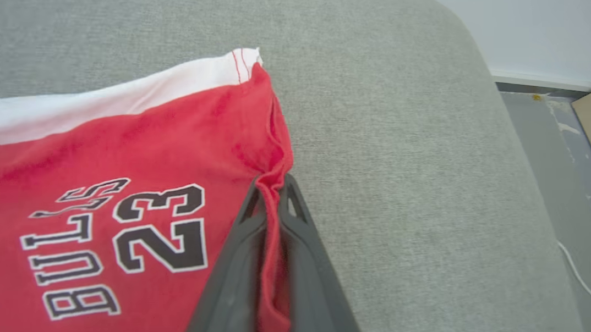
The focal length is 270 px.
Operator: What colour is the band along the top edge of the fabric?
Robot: The band is white, with thin red lines near its end.
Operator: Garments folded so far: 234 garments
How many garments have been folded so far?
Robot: 234 garments have been folded so far.
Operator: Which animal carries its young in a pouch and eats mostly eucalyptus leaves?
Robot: The koala
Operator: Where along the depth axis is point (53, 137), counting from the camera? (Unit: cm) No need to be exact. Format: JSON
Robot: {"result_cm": 14}
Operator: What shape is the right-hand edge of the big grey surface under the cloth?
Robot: Its right-hand edge is a smooth, rounded curve.
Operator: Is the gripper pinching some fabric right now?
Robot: Yes, the gripper has a fold of the fabric between its fingers.
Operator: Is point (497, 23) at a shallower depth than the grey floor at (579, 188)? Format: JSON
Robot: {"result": true}
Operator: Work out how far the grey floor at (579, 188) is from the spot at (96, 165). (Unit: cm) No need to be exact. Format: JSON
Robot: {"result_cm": 98}
